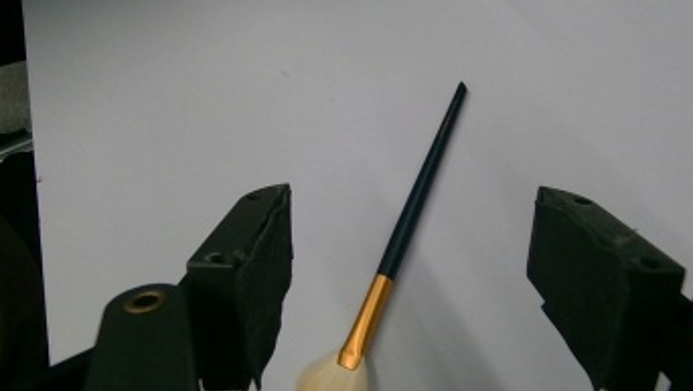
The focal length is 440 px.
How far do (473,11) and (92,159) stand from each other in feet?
0.744

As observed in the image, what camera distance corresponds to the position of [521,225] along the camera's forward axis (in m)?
0.177

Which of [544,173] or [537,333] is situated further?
[544,173]

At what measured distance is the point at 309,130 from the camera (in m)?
0.224

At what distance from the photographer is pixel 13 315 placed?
317mm

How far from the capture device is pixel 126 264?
0.203 metres

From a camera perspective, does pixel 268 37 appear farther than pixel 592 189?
Yes

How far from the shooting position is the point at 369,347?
16.4 centimetres

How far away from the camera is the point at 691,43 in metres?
0.208

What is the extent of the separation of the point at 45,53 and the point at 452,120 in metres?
0.272

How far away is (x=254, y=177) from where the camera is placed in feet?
0.706

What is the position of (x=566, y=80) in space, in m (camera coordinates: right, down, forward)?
(0.109, -0.057, 0.210)

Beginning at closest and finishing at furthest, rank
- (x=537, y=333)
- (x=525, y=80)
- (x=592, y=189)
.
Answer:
(x=537, y=333) → (x=592, y=189) → (x=525, y=80)

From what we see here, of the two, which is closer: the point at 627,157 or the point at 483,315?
the point at 483,315

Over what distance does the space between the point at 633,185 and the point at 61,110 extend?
0.305 meters

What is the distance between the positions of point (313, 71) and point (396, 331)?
149 mm

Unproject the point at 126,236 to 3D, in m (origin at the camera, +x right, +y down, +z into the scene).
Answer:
(-0.103, 0.019, 0.212)

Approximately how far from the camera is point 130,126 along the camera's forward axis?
24.9cm

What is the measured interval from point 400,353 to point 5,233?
0.348m

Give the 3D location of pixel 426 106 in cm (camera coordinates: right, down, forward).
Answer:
(4.0, -4.5, 21.8)

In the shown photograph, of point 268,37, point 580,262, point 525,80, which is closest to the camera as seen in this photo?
point 580,262

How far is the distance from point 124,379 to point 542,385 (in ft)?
0.451

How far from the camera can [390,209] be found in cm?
19.2
